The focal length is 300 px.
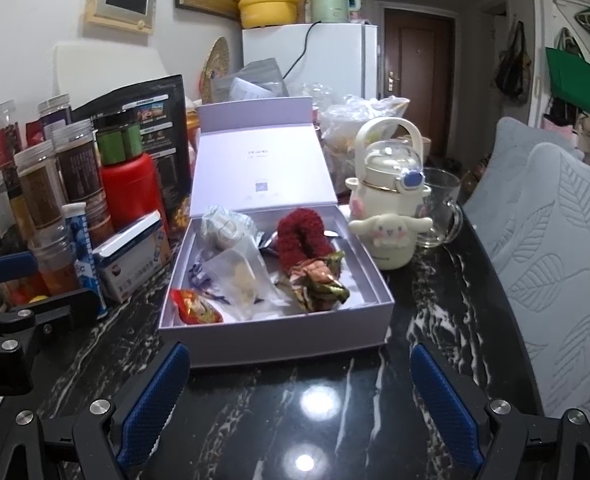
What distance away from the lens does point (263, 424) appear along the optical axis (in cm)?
22.2

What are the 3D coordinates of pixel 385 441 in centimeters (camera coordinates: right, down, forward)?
(7.5, 16.6, 20.1)

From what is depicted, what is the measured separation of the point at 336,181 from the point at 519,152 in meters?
0.613

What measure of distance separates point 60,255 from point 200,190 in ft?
0.781

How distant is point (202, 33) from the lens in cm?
83.5

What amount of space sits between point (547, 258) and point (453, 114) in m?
3.613

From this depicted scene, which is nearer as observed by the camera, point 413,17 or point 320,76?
point 320,76

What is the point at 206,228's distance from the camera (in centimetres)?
36.2

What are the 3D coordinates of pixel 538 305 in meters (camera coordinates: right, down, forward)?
(0.383, 0.097, 0.352)

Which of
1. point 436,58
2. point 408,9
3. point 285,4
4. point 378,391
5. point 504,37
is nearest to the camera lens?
point 378,391

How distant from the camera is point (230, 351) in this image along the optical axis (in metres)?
0.267

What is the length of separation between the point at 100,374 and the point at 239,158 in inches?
15.53

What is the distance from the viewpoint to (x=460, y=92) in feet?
9.583

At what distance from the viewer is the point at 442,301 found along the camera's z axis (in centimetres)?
34.3

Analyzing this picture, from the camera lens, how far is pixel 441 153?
11.632ft

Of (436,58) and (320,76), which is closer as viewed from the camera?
(320,76)

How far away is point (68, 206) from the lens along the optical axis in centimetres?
28.6

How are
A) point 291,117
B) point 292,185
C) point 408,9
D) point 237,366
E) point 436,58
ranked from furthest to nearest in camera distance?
1. point 436,58
2. point 408,9
3. point 291,117
4. point 292,185
5. point 237,366

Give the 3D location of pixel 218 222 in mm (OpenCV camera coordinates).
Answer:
(-98, -22, 375)

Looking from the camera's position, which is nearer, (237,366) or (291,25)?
(237,366)

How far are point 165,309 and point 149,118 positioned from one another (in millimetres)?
371

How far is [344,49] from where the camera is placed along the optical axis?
0.932 m

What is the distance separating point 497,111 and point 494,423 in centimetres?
297.2
